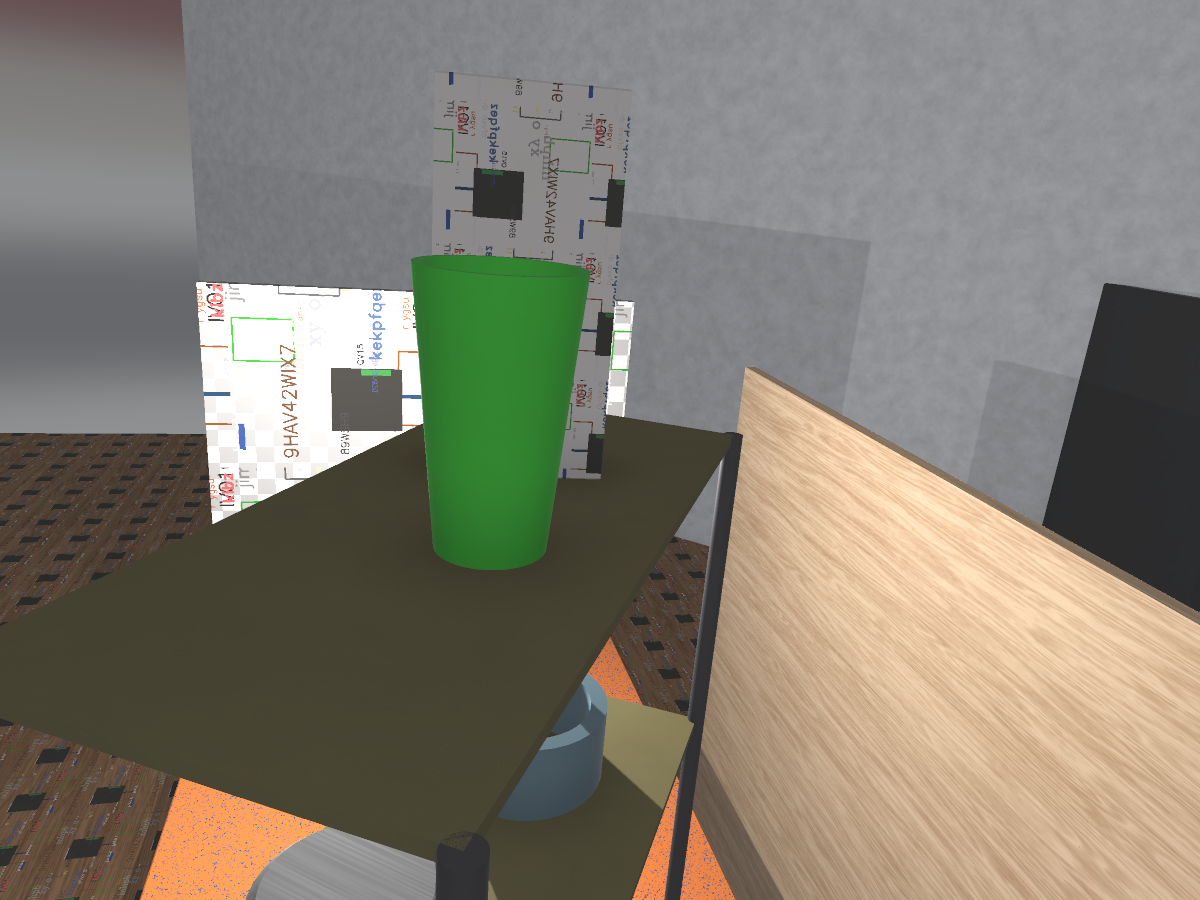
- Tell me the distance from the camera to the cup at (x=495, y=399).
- 29.6 cm
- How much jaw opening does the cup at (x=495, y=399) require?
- 5.3 cm
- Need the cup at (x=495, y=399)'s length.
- 12.4 cm
